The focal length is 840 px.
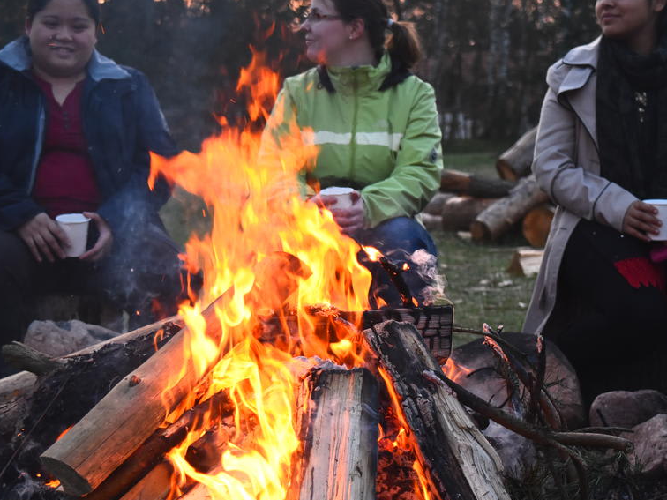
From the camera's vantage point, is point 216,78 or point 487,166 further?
point 487,166

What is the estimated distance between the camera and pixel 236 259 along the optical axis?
322 centimetres

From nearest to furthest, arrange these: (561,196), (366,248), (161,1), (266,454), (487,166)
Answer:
(266,454) → (366,248) → (561,196) → (161,1) → (487,166)

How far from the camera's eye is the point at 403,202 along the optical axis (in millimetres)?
3925

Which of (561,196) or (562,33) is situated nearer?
(561,196)

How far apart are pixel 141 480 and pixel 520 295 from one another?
4.94 metres

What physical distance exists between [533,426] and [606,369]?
1668 mm

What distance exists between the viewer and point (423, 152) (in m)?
4.08

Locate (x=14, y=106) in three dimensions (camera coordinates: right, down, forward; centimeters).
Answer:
(-158, -72, 423)

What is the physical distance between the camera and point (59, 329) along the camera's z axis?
359 cm

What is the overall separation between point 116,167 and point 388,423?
8.01 feet

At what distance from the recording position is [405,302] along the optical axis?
289cm

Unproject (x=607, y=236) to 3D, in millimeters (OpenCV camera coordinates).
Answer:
(1240, -60, 3753)

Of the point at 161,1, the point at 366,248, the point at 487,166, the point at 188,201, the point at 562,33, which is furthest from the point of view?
the point at 562,33

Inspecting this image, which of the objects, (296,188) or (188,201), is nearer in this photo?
(296,188)

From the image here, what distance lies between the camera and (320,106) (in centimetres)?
416

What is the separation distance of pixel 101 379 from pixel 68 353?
770 millimetres

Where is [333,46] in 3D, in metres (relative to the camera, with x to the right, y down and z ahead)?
(0.00, -1.00, 4.11)

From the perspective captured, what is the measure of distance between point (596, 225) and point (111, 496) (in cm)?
244

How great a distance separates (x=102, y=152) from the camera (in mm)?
4308

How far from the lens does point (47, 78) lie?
4363 mm

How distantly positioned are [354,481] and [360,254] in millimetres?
1293

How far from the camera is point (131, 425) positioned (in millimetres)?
2359
